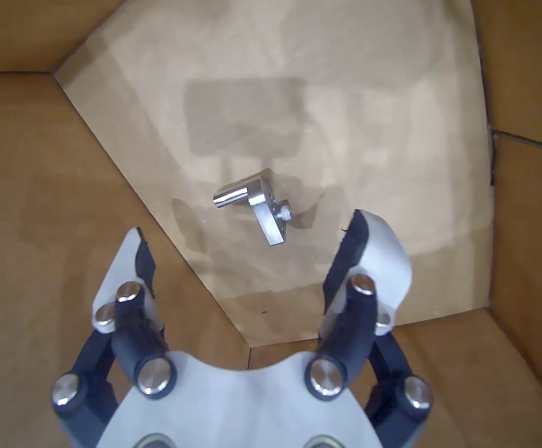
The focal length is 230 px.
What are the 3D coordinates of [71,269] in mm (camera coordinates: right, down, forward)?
(-103, 24, 104)

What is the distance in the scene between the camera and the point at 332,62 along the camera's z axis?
4.53 inches

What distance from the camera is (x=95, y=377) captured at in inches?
2.61

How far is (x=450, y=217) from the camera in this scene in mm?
155

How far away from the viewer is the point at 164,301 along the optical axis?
0.156 m

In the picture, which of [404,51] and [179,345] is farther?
[179,345]

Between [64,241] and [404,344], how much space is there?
0.845 ft

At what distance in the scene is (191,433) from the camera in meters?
0.048

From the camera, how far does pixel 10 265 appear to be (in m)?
0.080

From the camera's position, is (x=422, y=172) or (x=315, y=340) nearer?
(x=422, y=172)

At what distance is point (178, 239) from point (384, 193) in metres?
0.156

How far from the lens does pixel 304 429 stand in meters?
0.051

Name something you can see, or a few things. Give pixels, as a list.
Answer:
- cylindrical pin (258, 207)

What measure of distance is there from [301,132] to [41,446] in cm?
19.0

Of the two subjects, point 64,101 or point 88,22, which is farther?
point 64,101

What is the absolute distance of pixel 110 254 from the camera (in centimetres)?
12.8

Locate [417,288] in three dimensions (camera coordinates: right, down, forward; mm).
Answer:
(117, 52, 187)

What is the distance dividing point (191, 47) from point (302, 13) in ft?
0.196
